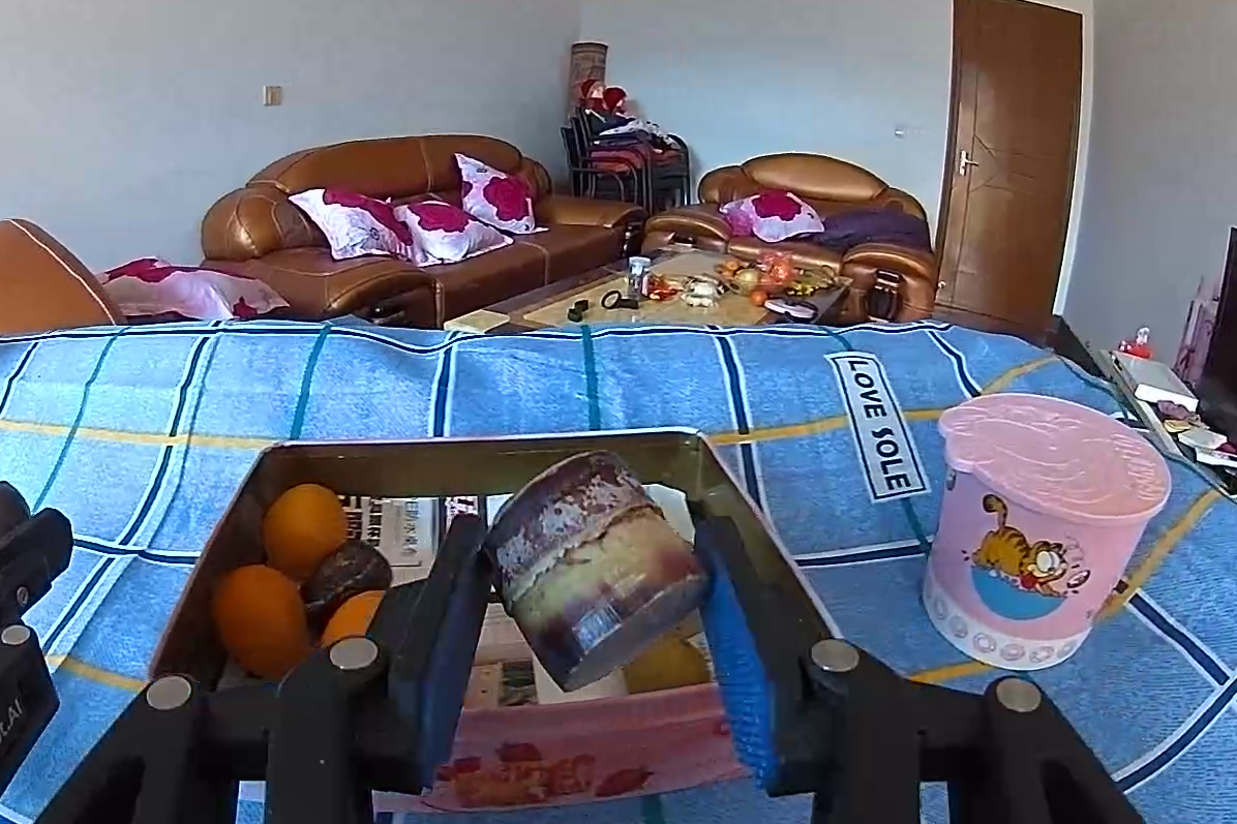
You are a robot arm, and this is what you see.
### To make 'the stubby purple-brown cut chunk is ___ the camera than the cartoon cat' true, which would you put in the blank, farther from or closer to?
closer to

### Would an on-camera flash light the stubby purple-brown cut chunk more strongly than the cartoon cat?
yes

### In this photo, which edge of the cartoon cat faces toward the stubby purple-brown cut chunk: right or left?
left

### If the cartoon cat tows the stubby purple-brown cut chunk behind it, which way is the pair heading in the image, left or right?
right

